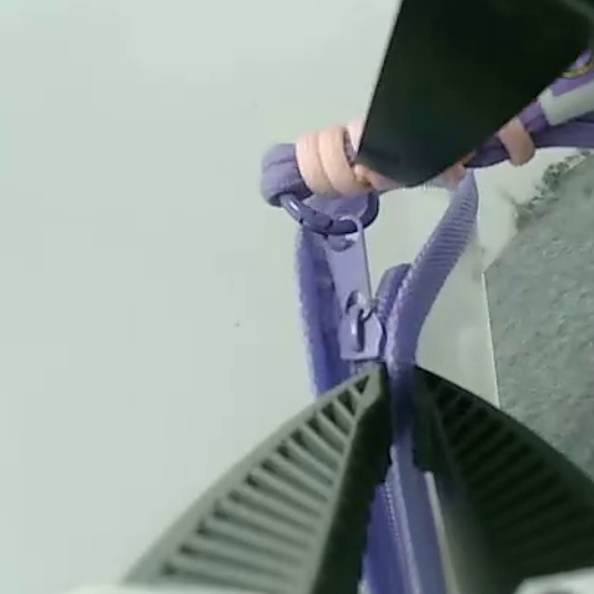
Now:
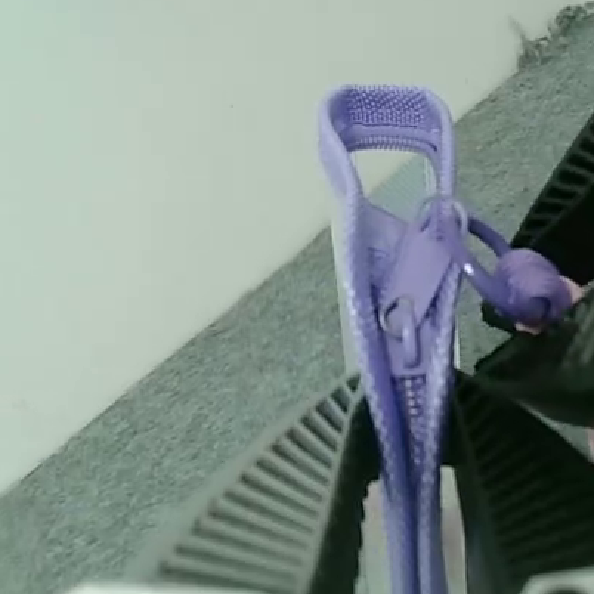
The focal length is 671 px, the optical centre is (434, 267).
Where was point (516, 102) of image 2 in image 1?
[519, 259]
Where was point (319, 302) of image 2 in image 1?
hidden
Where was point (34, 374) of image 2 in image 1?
out of view
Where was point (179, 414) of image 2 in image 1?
out of view
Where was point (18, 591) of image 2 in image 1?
out of view
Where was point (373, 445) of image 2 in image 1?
on the gripper
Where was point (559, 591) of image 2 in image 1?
on the gripper
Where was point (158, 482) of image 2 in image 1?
out of view
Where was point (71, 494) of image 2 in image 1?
out of view
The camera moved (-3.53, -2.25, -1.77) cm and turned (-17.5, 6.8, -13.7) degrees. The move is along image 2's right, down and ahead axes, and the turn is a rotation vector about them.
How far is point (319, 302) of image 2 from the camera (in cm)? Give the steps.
In image 1: hidden, so can't triangulate
Estimated depth ≈ 35.5 cm
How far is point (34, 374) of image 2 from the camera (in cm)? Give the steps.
In image 1: out of view, so can't triangulate
Estimated depth ≈ 36.2 cm
